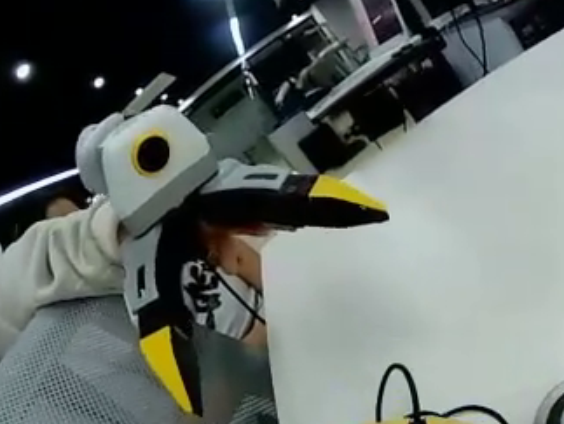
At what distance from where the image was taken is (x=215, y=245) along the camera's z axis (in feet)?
0.90

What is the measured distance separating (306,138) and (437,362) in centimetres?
388.3

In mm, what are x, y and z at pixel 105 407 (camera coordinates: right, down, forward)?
(-125, 116, 198)

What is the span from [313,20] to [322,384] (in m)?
4.92

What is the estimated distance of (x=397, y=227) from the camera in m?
0.32

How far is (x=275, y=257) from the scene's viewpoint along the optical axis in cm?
49.9

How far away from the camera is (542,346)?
12.9 centimetres

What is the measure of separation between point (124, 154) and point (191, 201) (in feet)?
0.19

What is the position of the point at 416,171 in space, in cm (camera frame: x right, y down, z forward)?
(15.0, -4.7, 39.9)

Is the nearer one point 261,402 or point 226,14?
point 261,402

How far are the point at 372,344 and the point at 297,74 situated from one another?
404.3 cm

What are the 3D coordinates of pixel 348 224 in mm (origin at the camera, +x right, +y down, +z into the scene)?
(39, 7, 214)

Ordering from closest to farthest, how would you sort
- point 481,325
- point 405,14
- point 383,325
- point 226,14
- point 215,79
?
point 481,325
point 383,325
point 405,14
point 226,14
point 215,79

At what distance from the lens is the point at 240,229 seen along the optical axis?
26.6 cm

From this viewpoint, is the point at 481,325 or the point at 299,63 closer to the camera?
the point at 481,325

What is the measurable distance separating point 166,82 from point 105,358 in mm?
5310

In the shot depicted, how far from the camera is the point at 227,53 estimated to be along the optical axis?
16.444 ft

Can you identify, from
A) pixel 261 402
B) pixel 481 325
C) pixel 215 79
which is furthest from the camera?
pixel 215 79

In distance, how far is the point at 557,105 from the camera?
295mm

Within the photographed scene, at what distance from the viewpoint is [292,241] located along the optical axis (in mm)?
495

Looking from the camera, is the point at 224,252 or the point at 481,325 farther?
the point at 224,252

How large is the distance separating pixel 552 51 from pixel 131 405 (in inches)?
27.63

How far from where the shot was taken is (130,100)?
4.74 metres
